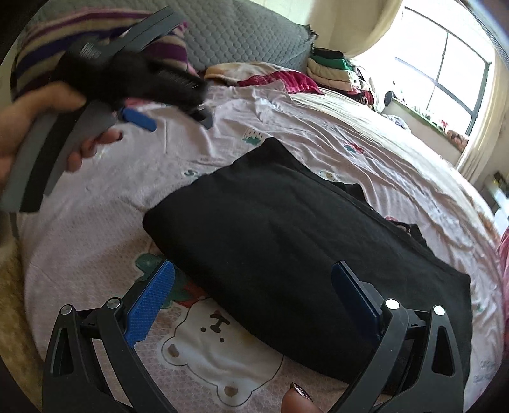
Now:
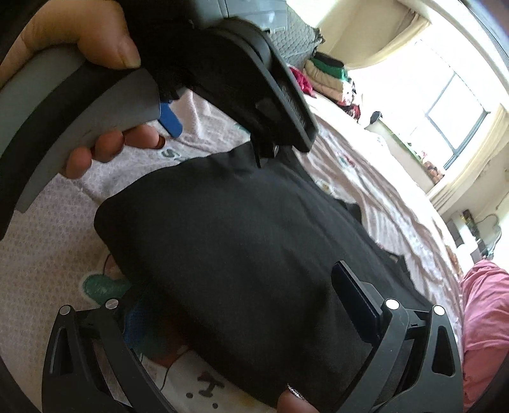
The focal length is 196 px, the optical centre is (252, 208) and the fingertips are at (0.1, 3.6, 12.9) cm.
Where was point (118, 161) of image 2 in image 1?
[153, 183]
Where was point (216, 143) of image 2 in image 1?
[226, 158]
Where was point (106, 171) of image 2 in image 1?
[146, 191]
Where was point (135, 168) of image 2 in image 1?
[166, 187]
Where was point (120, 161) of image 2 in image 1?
[154, 183]
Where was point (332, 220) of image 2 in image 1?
[325, 200]
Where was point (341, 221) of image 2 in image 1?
[337, 201]
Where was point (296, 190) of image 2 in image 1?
[289, 181]
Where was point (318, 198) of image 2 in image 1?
[312, 185]
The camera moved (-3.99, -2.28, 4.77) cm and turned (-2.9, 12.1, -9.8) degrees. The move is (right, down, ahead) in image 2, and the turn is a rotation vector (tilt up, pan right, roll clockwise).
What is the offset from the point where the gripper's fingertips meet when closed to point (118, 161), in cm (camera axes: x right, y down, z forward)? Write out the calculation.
Same point in image 1: (153, 183)
Lens distortion: too large to triangulate
Depth ≈ 12.9 cm
Right of the camera ≈ -11.0 cm
Down from the camera ≈ -3.8 cm
Offset = (right, down, depth) − fingertips = (-11.0, -3.8, 12.9) − (0.1, 3.6, 12.9) = (-11.1, -7.4, 0.0) cm
Between the fingers? no
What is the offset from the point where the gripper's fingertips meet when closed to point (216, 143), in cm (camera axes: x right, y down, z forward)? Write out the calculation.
Same point in image 1: (226, 158)
Lens distortion: small
Corrected for the turn = (226, 158) rotated by (2.9, -12.1, 9.8) degrees = (192, 137)
Shift in x = 192 − 216 = -24 px
Pixels from centre = 192 − 252 = -60 px
Depth = (focal length × move right − pixels from centre × move ahead) ÷ shift = (196 × (-3.99) − (-60) × 4.77) ÷ (-24) = (-782.04 − (-286.2)) ÷ (-24) = -495.84 ÷ (-24) = 20.7 cm
Right of the camera ≈ -4.1 cm
Down from the camera ≈ -7.3 cm
Offset = (right, down, depth) − fingertips = (-4.1, -7.3, 20.7) − (0.1, 3.6, 12.9) = (-4.2, -10.9, 7.8) cm
Between the fingers? no
